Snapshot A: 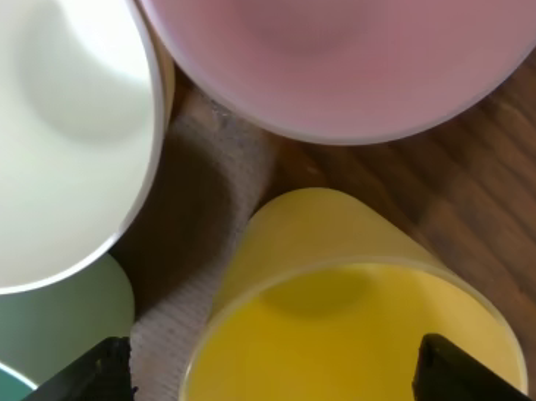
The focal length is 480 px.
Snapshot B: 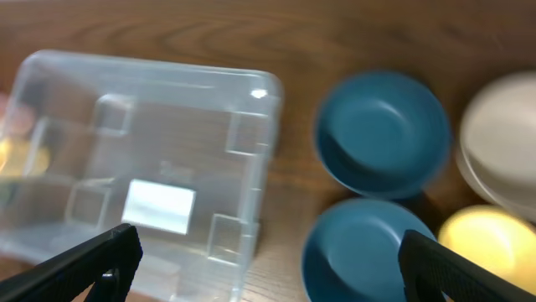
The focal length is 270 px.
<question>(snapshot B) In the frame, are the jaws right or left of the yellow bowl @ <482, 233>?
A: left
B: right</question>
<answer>A</answer>
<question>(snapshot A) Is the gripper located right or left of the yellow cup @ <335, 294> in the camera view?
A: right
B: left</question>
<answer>B</answer>
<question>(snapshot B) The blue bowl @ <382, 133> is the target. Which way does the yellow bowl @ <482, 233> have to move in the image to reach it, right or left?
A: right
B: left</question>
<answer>B</answer>
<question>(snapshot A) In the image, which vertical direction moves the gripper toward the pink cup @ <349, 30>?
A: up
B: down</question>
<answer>A</answer>
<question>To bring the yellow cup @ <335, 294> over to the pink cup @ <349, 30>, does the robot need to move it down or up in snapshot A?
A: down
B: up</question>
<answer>B</answer>
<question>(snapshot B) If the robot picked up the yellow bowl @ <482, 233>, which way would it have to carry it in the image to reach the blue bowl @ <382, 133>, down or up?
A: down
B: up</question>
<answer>B</answer>
